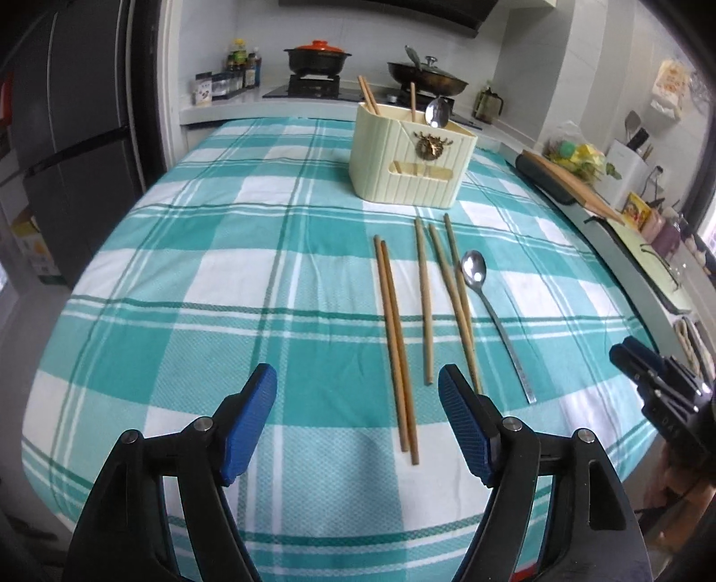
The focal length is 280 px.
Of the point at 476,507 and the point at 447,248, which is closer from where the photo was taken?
the point at 476,507

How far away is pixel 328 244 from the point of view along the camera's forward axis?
11.54 inches

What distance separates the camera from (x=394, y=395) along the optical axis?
18.9cm

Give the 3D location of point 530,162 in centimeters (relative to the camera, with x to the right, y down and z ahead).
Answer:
(48.8, -37.5, 59.4)

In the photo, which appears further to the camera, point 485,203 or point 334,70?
point 334,70

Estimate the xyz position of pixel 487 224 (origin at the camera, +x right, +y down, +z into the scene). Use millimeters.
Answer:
(207, -112, 388)

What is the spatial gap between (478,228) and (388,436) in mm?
328

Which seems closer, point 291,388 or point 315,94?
point 291,388

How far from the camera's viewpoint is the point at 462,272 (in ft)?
0.932

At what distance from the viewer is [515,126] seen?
886mm

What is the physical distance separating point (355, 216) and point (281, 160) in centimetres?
21.9

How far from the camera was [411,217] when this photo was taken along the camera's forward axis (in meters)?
0.356

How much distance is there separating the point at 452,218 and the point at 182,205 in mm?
390

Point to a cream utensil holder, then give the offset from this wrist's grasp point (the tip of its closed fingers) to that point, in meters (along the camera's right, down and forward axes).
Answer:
(411, 156), offset (0.073, -0.216, 0.192)

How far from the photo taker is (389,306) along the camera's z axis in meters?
0.243

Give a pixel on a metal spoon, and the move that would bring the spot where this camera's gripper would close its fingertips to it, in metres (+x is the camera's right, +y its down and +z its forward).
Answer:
(492, 309), offset (0.142, -0.022, 0.133)

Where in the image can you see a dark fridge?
(67, 134)

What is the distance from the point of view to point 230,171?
1.290 ft

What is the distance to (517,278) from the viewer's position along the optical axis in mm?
310

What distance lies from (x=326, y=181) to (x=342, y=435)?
35.6cm
